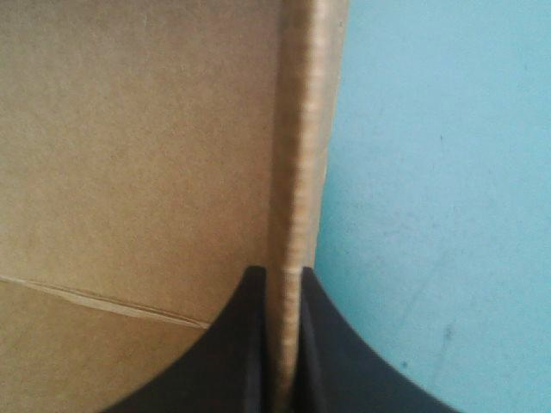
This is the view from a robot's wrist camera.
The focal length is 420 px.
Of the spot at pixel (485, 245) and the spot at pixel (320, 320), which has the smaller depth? The spot at pixel (320, 320).
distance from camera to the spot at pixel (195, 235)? 17.1 cm.
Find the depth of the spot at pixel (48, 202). 17.6 cm.
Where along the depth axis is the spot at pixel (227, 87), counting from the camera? 15.6 cm.
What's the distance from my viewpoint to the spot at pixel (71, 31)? 16.1 cm.
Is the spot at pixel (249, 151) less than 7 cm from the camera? No.
